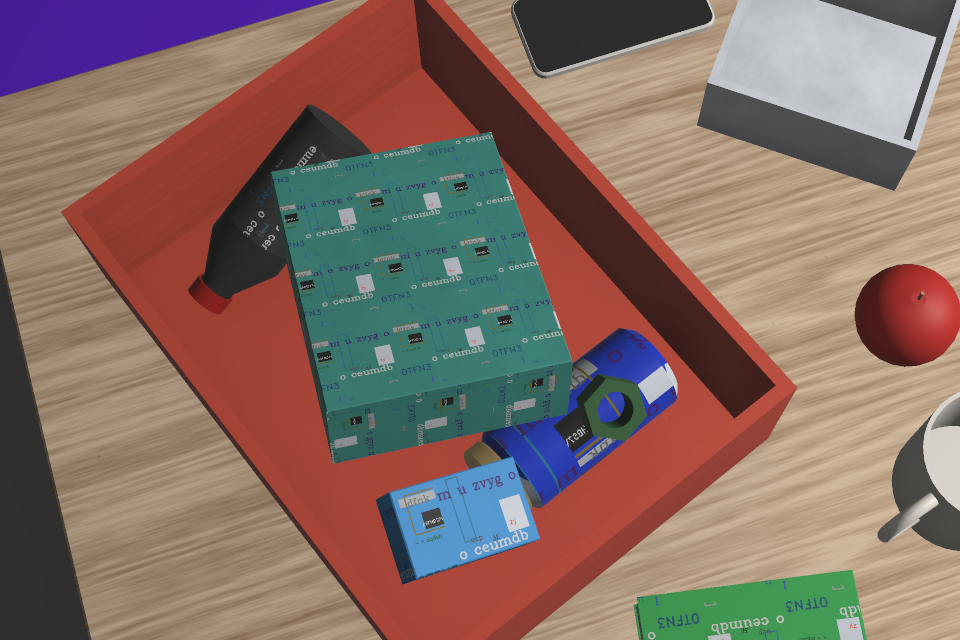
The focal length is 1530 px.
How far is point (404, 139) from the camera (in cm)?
116.8
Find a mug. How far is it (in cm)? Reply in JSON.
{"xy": [923, 484], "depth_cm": 99.9}
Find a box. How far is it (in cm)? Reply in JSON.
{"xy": [419, 297], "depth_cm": 94.5}
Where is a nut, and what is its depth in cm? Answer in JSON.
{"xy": [628, 414], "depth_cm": 101.4}
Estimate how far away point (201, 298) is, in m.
1.096
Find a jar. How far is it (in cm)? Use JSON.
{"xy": [566, 438], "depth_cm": 102.0}
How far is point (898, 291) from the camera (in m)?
1.051
